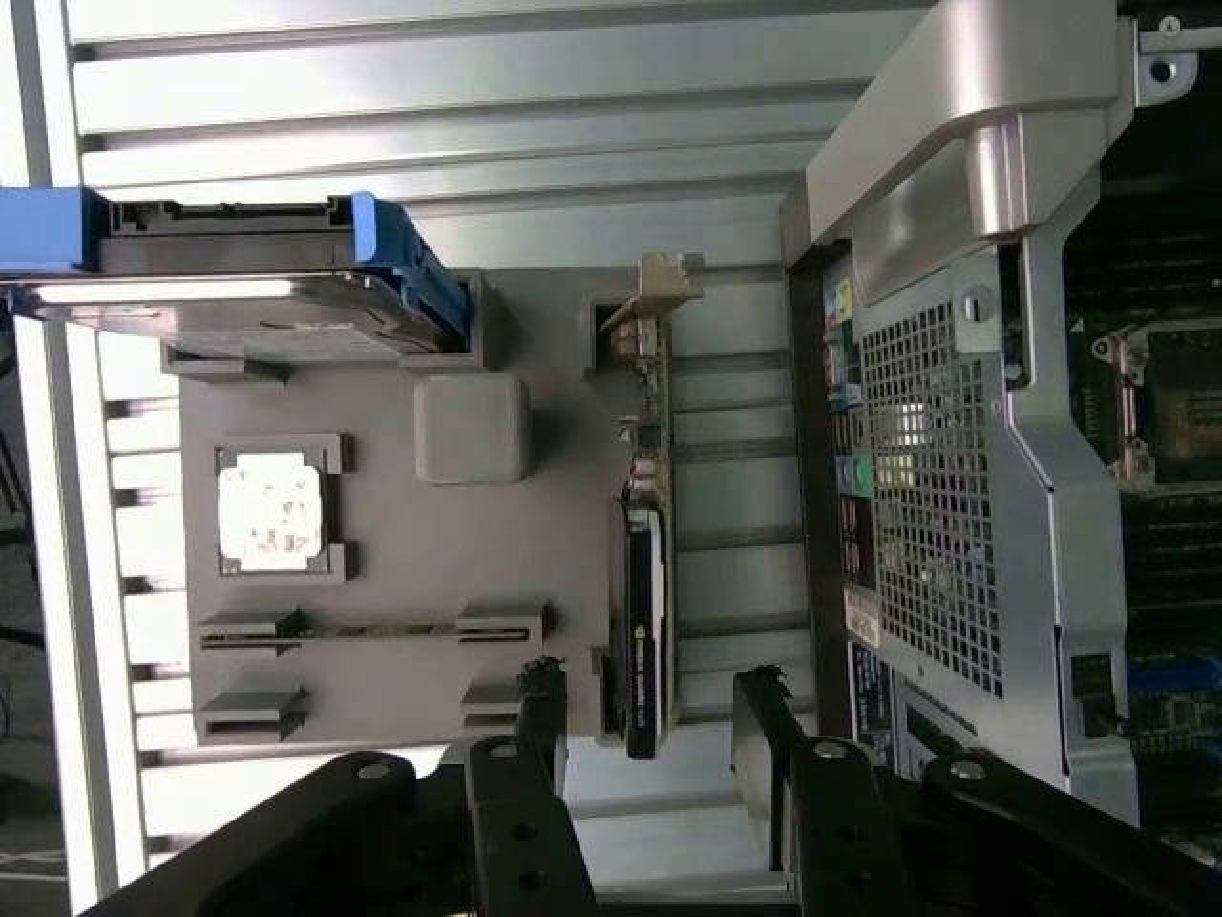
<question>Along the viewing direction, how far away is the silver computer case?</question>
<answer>~204 millimeters.</answer>
